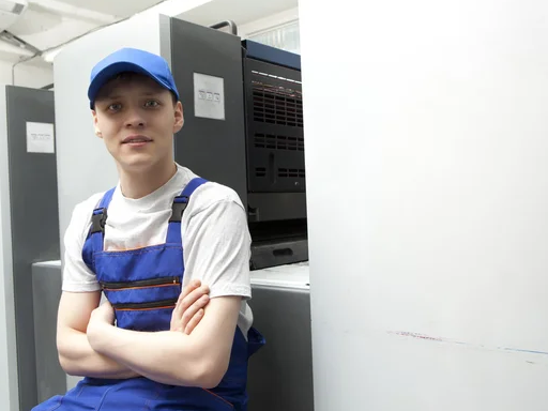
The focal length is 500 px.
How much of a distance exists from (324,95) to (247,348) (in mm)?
538

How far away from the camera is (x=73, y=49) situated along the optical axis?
4.86 feet

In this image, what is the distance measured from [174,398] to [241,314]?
200mm

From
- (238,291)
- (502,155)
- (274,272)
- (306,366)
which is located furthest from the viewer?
(274,272)

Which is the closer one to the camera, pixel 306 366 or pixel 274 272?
pixel 306 366

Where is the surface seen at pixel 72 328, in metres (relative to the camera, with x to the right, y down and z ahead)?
(-0.43, 0.26, 1.07)

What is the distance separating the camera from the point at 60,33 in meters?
4.21

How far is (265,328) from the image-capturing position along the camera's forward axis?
1.22 metres

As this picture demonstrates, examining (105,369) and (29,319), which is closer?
(105,369)

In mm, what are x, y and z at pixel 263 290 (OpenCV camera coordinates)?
(-25, 206, 1218)

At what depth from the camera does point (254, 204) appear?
1.48 metres

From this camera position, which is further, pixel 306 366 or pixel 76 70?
pixel 76 70

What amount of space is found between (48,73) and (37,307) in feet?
10.0

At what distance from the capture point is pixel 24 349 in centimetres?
213

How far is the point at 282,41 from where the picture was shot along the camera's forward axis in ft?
12.4

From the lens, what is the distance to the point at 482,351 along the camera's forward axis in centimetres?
80

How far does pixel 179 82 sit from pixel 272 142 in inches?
15.4

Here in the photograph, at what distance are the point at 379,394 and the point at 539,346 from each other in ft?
0.97

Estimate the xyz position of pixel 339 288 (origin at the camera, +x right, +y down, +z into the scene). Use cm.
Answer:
(12, 16, 95)

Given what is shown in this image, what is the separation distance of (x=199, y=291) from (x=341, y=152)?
0.37 meters

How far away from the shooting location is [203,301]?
894mm

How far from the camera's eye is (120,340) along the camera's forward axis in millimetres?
921

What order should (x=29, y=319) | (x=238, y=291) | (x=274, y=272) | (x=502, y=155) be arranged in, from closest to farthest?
1. (x=502, y=155)
2. (x=238, y=291)
3. (x=274, y=272)
4. (x=29, y=319)
